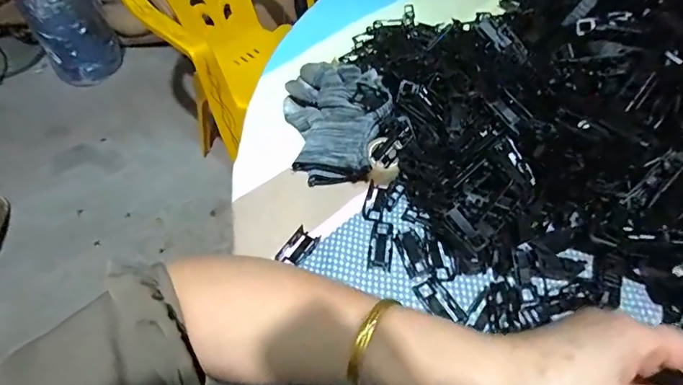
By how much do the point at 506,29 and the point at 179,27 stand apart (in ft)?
2.95

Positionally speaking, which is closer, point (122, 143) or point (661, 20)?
point (661, 20)

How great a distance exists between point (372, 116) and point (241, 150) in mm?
142

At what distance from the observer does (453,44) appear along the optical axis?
1.305ft

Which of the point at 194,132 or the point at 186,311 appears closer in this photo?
the point at 186,311

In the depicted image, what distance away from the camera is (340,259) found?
0.32 meters

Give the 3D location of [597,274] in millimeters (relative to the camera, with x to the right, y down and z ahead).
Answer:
(195, 62, 306)

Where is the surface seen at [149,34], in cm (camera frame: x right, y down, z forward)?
(-104.8, -86.3, 218.8)

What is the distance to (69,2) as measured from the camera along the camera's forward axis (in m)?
1.75

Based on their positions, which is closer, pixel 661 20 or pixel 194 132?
pixel 661 20

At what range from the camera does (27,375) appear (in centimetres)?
19.4

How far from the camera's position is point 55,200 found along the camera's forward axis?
1.60m

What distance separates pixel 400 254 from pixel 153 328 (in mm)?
183

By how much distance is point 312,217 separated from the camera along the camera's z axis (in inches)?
13.82

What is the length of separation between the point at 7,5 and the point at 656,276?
114.04 inches

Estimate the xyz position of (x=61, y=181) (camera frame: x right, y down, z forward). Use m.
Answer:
(-1.128, -0.045, 1.616)

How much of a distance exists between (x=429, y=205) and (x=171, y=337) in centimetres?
21.8

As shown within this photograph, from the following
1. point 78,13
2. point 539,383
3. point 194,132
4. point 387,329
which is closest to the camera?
point 539,383

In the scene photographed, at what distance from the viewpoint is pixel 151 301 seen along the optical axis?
227mm

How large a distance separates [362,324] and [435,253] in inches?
4.55

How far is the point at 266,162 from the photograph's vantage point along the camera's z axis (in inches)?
17.79

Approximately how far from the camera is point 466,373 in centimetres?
20.7

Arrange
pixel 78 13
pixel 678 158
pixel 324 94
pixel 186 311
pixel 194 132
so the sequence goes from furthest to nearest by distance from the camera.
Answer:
1. pixel 78 13
2. pixel 194 132
3. pixel 324 94
4. pixel 678 158
5. pixel 186 311
